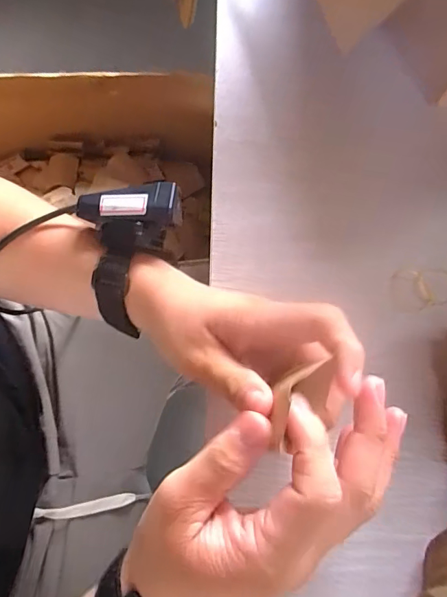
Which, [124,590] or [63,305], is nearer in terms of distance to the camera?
[124,590]

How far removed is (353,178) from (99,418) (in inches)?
14.90

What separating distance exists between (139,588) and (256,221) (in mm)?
268

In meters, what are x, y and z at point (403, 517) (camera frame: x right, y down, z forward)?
(0.122, 0.148, 0.296)

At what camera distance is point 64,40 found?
1.752 m

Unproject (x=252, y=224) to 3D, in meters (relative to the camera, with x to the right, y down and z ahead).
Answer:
(0.025, -0.064, 0.364)

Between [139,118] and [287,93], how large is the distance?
507mm

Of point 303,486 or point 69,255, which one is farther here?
point 69,255

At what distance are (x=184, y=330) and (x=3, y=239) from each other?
0.532ft

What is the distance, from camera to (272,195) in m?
0.377

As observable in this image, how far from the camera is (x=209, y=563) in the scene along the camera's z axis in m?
0.190

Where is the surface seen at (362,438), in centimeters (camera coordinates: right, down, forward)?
(6.6, 6.6, 20.5)

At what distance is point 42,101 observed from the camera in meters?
0.784

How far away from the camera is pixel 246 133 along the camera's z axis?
392mm

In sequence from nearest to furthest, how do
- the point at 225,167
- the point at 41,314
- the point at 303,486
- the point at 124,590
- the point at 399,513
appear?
the point at 303,486, the point at 124,590, the point at 399,513, the point at 225,167, the point at 41,314

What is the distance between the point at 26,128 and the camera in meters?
0.837

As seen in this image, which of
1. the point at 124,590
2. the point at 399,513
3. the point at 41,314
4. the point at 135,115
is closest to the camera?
the point at 124,590

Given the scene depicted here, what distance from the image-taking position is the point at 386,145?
38.5cm

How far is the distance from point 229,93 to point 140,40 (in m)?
1.667

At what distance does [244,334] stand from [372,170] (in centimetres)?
23.3

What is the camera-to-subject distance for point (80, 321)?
0.501 m

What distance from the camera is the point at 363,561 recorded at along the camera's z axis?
0.288 meters

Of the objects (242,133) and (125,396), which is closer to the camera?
(242,133)
